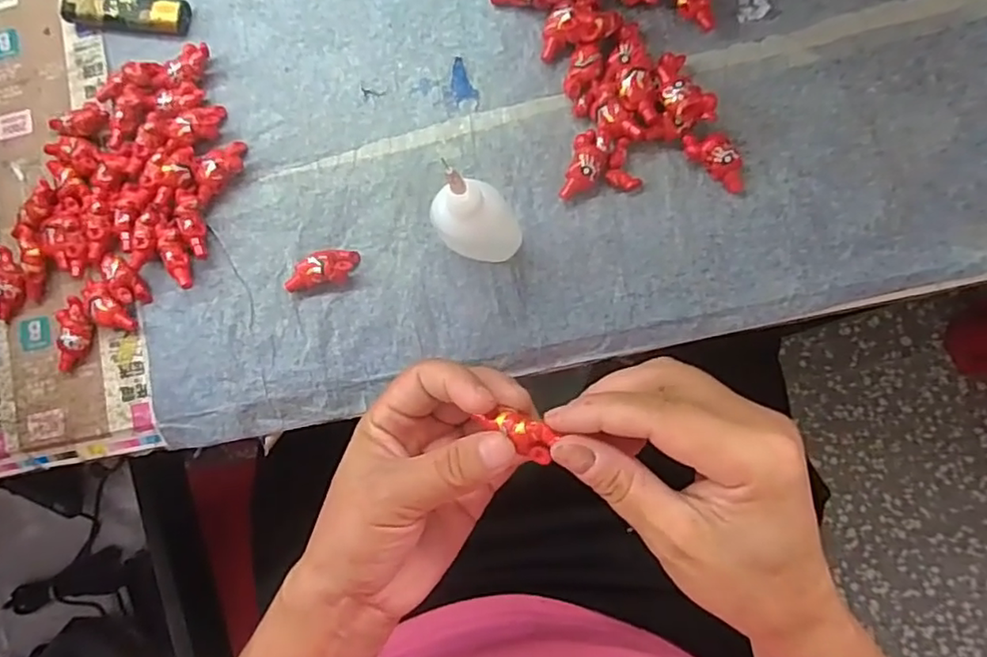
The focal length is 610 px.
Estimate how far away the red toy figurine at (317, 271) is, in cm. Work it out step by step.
Edges: (286, 280), (360, 264)
Physical size ≈ 4.2 cm
Apparent size = √((360 − 286)² + (280 − 264)²) = 76 px
Depth = focal length × physical size ÷ apparent size = 610 × 4.2 ÷ 76 = 33.7 cm
